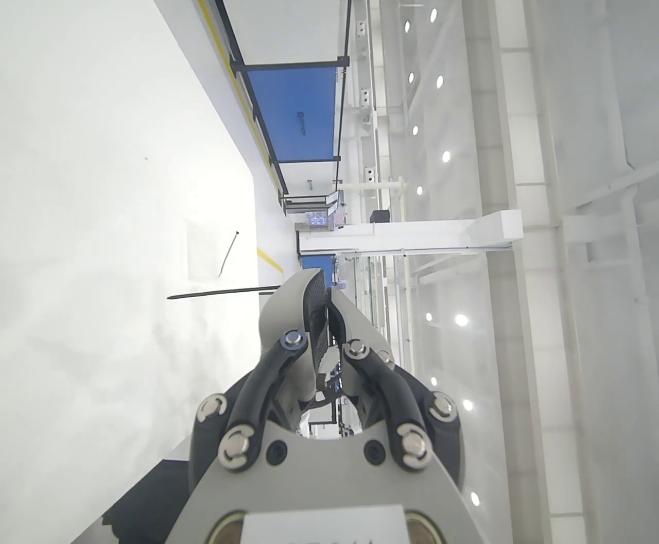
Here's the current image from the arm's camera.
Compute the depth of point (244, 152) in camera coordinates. 211.0 cm
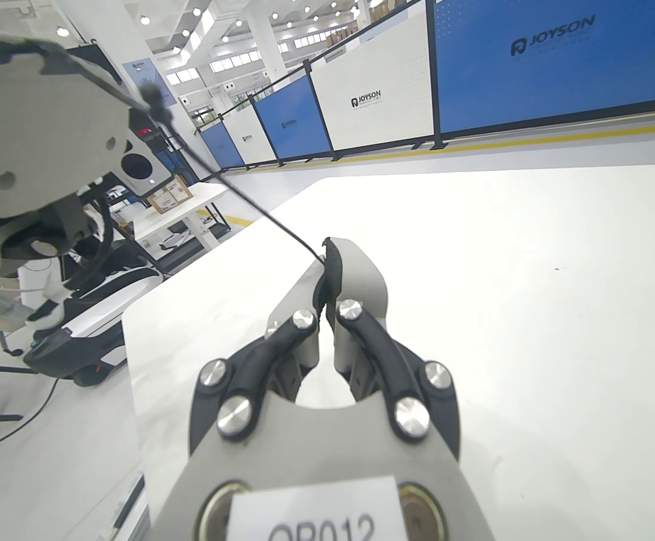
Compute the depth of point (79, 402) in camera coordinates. 127.1 cm
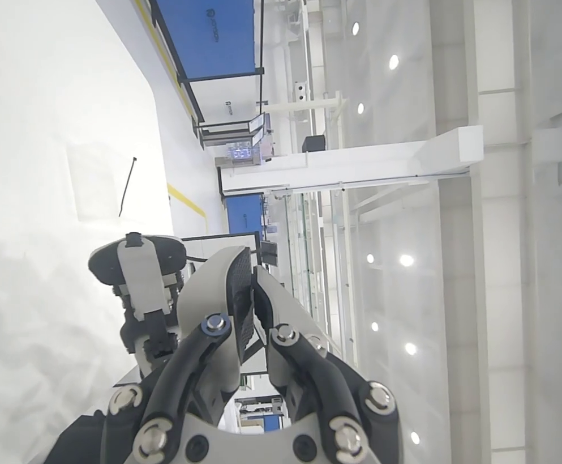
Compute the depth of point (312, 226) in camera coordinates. 562.2 cm
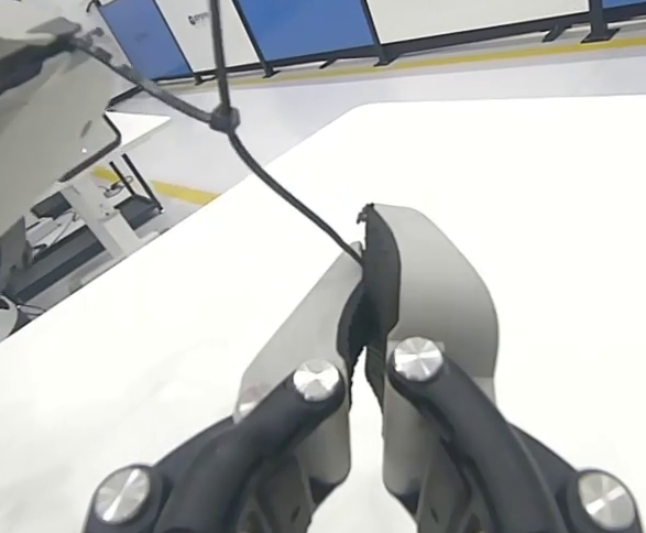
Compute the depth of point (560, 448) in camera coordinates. 21.3 cm
